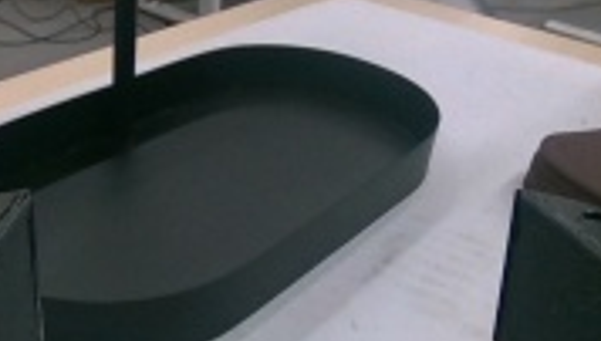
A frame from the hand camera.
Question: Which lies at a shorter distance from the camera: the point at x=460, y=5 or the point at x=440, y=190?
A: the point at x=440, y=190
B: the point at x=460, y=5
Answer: A

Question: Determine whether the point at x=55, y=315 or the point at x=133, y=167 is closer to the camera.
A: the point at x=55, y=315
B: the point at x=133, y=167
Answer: A

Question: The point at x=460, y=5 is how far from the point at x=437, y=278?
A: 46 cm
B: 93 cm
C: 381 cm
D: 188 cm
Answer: D

